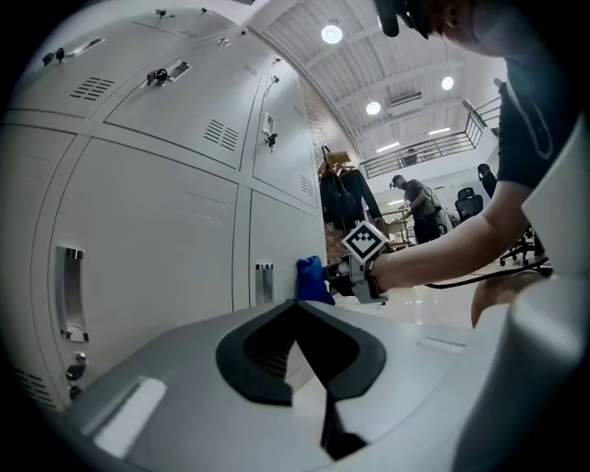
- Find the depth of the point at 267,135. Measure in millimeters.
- approx. 344 millimeters
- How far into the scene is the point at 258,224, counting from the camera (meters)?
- approx. 0.263 meters
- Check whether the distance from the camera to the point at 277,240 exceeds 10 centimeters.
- yes
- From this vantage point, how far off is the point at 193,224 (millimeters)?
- approx. 172 millimeters
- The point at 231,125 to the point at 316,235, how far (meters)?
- approx. 0.364 meters
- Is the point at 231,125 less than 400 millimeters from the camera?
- yes
